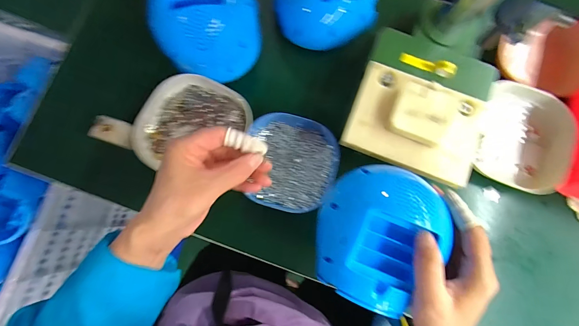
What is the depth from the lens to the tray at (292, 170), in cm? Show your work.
Opposite edges: (290, 113), (290, 213)
Actual size parallel to the image plane ≈ 14.1 cm
Size in pixels = 213 − 113 = 100 px
Focal length ≈ 300 px
Depth = focal length × actual size ÷ size in pixels = 300 × 14.1 ÷ 100 = 42.3 cm
